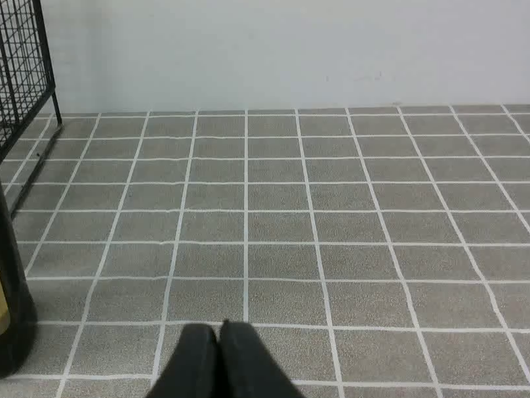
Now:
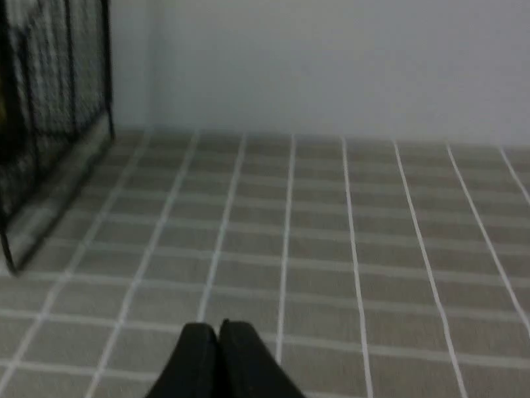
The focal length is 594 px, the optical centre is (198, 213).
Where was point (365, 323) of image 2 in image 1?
[329, 299]
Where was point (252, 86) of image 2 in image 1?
[200, 62]
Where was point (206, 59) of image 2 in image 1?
[150, 38]
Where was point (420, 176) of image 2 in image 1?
[374, 142]
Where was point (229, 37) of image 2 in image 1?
[172, 14]
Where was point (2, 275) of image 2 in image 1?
out of view
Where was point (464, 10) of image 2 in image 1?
out of view
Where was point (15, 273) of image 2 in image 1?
out of view
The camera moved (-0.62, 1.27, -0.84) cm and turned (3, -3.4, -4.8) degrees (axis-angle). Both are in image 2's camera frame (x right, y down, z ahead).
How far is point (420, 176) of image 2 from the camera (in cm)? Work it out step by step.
Same point in image 1: (374, 142)
Lens distortion: small
Without the rotation = (374, 142) rotated by (-3, 3.4, 4.8) degrees = (416, 189)
Disparity in y = 189 - 176 = 13 px
Pixels from centre = 189 - 213 = -24 px
Depth = (focal length · move down - pixels from centre · move ahead) / disparity = (594 · 1.27 - (-24) · (-0.84)) / 13 = (754.38 - 20.16) / 13 = 734.22 / 13 = 56.5 cm
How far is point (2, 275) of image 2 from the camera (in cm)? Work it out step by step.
Same point in image 1: out of view, so can't triangulate
Depth ≈ 43.0 cm
